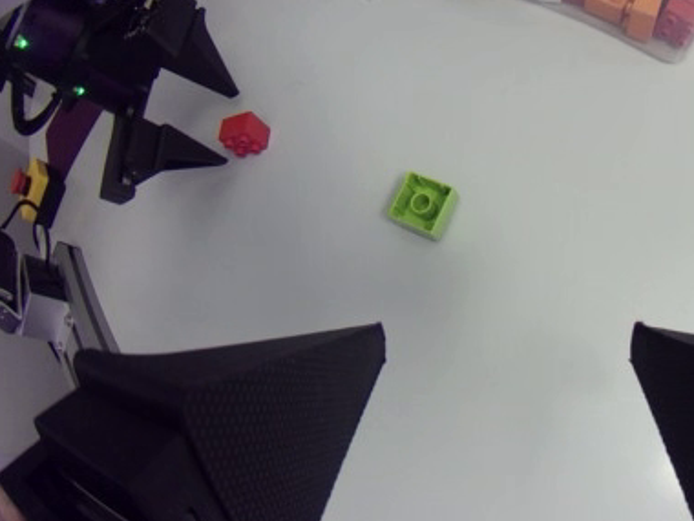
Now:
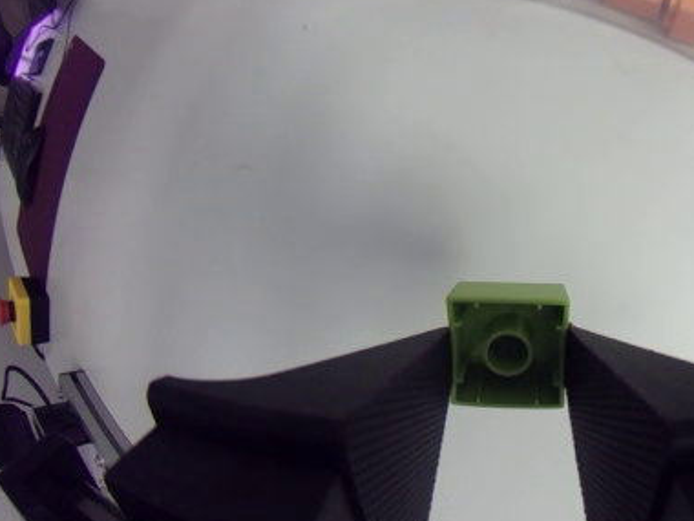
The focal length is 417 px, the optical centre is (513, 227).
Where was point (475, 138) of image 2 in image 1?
[478, 84]
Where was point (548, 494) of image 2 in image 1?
[485, 372]
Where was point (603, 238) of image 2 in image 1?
[559, 160]
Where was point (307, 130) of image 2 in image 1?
[355, 66]
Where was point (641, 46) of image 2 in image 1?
[608, 45]
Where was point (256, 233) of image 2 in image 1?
[293, 130]
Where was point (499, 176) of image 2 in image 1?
[490, 110]
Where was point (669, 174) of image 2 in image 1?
[615, 125]
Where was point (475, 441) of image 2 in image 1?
[430, 308]
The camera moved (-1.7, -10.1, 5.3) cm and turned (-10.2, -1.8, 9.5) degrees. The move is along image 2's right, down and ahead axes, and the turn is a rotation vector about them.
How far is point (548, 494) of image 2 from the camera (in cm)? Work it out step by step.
Same point in image 1: (485, 372)
Lens distortion: too large to triangulate
Estimated depth ≈ 19.0 cm
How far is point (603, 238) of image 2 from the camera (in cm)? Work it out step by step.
Same point in image 1: (559, 160)
Lens distortion: small
Corrected for the turn = (559, 160) rotated by (10.2, 1.8, -9.5) degrees = (556, 72)
Disparity in y = 72 - 238 = -166 px
Pixels from centre = 72 - 227 = -155 px
Depth = (focal length × move down - pixels from centre × move ahead) / disparity = (417 × (-10.1) - (-155) × 5.3) / (-166) = (-4211.7 - (-821.5)) / (-166) = -3390.2 / (-166) = 20.4 cm
